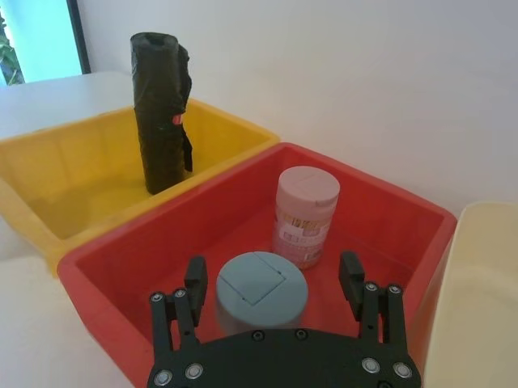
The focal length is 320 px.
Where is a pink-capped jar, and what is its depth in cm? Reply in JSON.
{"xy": [304, 214], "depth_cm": 24.6}
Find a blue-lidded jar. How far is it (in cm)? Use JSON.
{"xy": [261, 291], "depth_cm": 16.5}
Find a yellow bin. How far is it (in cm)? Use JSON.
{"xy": [73, 174], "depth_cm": 35.0}
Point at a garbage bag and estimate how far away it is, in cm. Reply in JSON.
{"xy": [161, 109], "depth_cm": 29.8}
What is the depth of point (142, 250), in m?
0.230
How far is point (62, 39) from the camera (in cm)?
84.9
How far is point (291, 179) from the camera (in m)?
0.258
